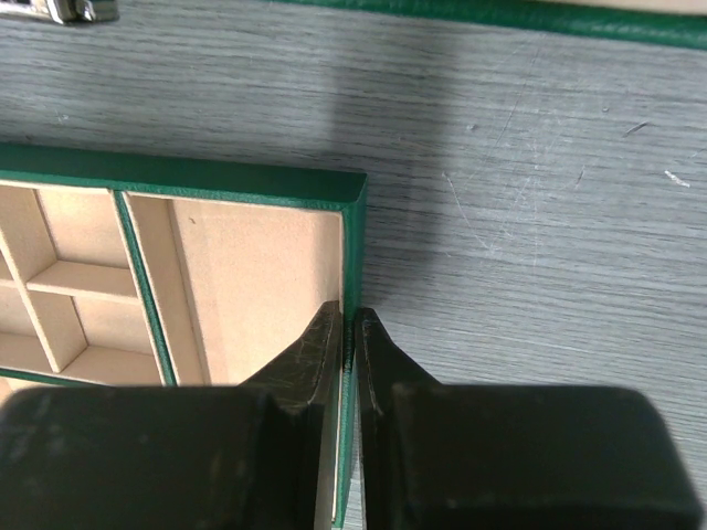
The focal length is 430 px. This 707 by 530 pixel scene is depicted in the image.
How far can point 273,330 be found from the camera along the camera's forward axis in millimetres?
163

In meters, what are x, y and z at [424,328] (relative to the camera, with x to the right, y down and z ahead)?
(0.025, 0.023, 0.156)

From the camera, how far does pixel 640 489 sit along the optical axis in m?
0.030

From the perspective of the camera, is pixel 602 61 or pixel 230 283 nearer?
pixel 602 61

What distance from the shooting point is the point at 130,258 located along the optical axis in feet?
0.440

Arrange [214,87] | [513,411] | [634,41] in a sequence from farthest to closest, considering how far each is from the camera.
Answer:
[214,87], [634,41], [513,411]

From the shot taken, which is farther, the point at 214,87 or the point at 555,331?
the point at 555,331

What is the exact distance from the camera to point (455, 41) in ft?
0.357

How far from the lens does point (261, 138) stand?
0.130 metres

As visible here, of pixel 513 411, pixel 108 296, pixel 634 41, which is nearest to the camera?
pixel 513 411

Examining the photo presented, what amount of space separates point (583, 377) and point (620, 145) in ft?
0.277

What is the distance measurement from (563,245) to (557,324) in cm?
3.0

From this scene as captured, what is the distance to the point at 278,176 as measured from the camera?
0.416 feet

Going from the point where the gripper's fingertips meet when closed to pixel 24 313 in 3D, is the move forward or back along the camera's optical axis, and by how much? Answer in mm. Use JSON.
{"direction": "forward", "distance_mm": 28}

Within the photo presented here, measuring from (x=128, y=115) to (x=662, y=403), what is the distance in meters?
0.208

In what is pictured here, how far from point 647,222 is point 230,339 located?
0.146 m

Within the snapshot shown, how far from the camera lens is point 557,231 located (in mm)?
130

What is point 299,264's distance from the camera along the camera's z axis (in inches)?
5.79

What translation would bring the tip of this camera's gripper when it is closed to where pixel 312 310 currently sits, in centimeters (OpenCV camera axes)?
(-1.3, -0.1, 0.7)

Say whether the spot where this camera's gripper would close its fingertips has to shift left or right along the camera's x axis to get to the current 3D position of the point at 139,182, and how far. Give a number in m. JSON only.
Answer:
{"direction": "left", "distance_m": 0.057}

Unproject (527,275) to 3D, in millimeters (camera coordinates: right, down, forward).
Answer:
(55, 4, 139)

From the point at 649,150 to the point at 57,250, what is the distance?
194mm

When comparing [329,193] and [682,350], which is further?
[682,350]

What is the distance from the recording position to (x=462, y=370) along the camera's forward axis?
16.3 cm

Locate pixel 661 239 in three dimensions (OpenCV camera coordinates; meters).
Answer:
(0.090, -0.007, 0.126)

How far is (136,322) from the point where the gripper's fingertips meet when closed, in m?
0.086

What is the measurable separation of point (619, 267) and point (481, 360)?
56 millimetres
